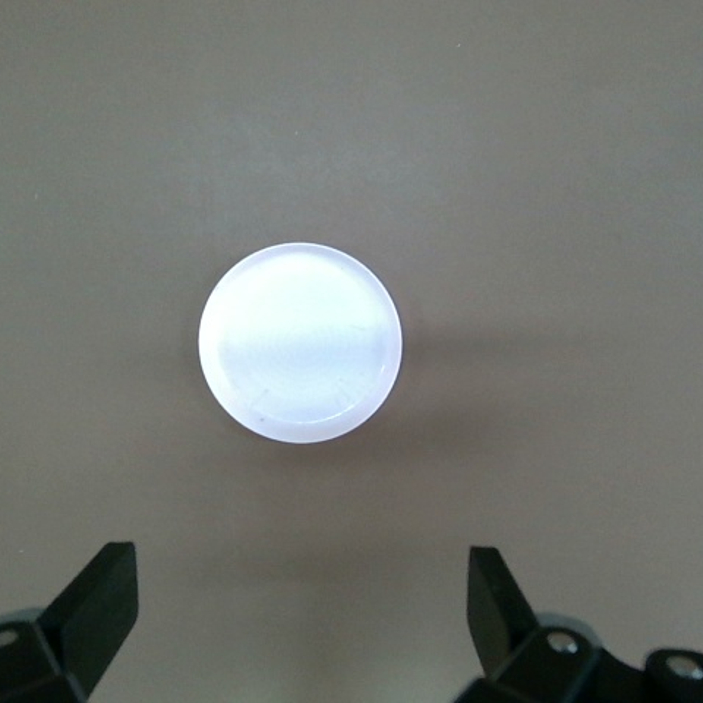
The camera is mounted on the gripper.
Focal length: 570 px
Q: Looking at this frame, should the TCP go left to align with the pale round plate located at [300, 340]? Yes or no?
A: Yes
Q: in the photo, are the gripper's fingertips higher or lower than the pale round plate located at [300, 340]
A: Lower
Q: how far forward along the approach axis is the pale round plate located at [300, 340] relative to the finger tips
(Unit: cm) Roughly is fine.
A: 38cm
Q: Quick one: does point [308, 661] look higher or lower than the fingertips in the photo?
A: Lower
